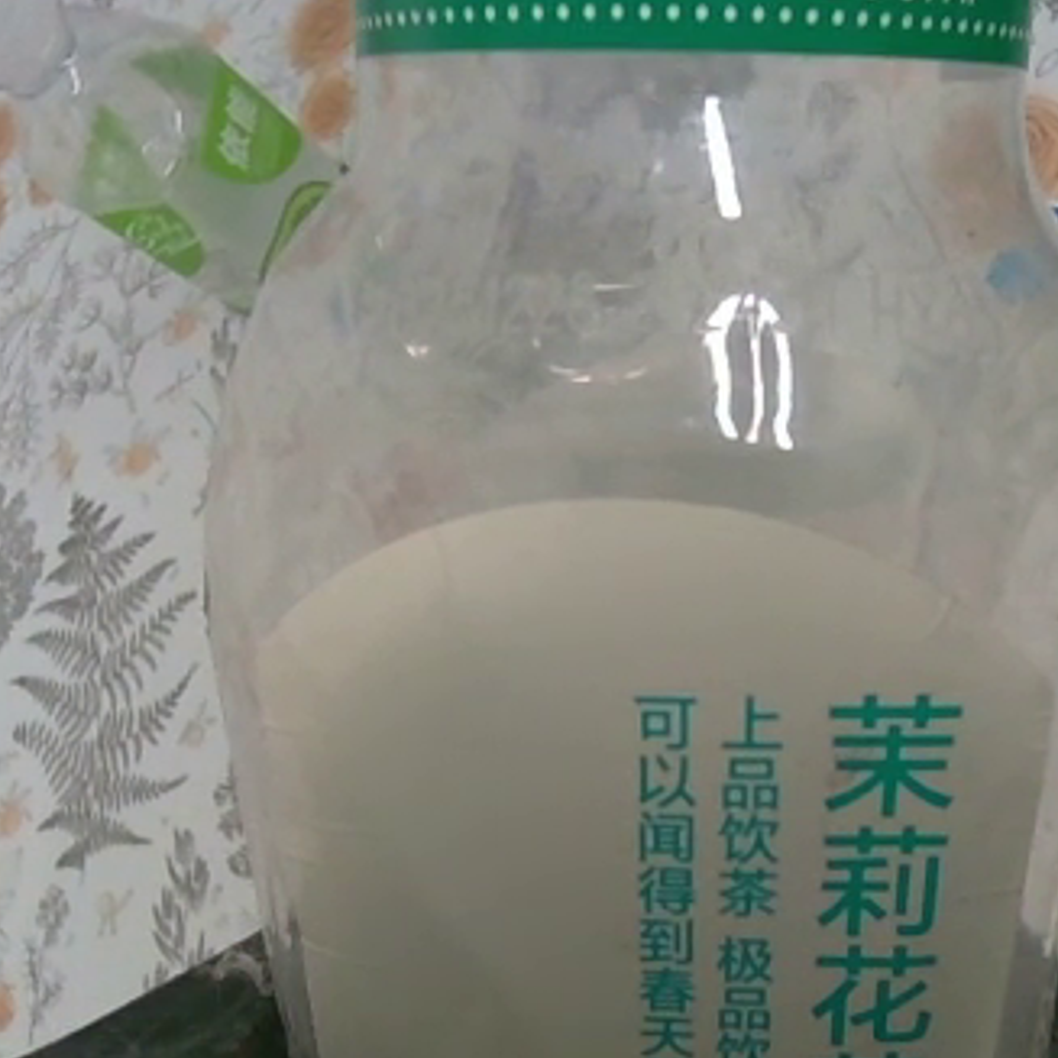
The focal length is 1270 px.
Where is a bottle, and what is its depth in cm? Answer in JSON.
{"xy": [153, 134], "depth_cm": 39.2}
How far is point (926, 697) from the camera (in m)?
0.067
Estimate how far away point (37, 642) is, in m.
0.522
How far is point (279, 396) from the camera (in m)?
0.073
